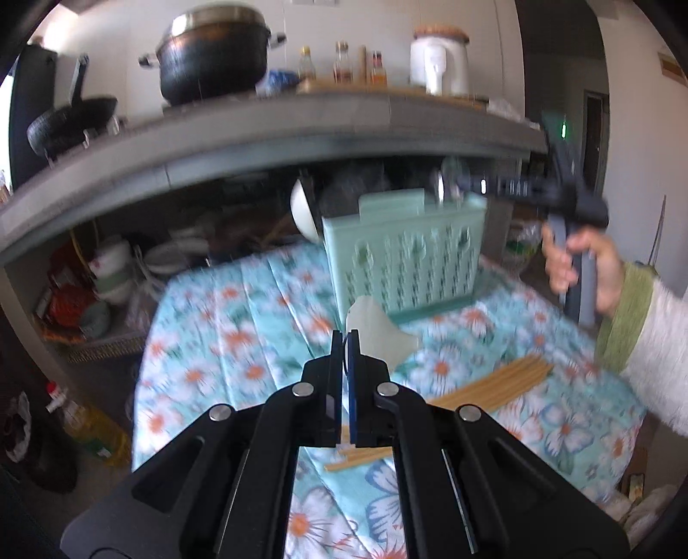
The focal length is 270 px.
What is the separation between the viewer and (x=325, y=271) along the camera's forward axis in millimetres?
417

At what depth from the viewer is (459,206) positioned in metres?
0.253

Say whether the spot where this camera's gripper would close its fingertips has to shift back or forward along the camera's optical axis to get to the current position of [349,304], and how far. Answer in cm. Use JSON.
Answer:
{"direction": "forward", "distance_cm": 15.7}

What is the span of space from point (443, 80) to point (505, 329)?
0.829 m

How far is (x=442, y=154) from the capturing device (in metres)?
0.515

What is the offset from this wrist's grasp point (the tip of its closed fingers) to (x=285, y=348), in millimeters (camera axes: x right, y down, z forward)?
(-67, 49, 155)

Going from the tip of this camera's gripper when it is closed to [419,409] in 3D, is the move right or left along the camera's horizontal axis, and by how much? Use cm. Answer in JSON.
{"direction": "right", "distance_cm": 2.2}

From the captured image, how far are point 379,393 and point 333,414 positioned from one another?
16 millimetres

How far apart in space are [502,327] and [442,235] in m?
0.150

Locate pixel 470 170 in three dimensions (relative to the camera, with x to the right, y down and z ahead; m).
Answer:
(0.369, -0.304, 0.677)

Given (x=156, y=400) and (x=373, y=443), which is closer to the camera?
(x=373, y=443)

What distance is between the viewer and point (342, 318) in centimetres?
29.9

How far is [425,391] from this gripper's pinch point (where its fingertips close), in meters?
0.143

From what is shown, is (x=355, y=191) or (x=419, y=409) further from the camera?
(x=355, y=191)

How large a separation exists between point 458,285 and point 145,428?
39.2cm

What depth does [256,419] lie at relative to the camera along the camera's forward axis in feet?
0.226

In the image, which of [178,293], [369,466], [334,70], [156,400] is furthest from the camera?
[334,70]

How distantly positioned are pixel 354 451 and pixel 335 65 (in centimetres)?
93.5

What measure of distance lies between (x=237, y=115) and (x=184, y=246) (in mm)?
500

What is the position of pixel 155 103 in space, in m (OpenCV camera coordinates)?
(-0.653, -0.586, 0.586)

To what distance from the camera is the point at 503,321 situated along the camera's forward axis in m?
0.305

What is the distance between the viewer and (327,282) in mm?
394

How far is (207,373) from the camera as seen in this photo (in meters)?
0.245

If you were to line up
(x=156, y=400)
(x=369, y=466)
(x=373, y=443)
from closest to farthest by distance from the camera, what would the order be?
1. (x=373, y=443)
2. (x=369, y=466)
3. (x=156, y=400)

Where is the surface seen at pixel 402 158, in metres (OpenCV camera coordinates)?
(0.193, -0.389, 0.821)

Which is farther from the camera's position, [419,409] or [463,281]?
[463,281]

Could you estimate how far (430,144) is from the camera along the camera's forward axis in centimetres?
48.7
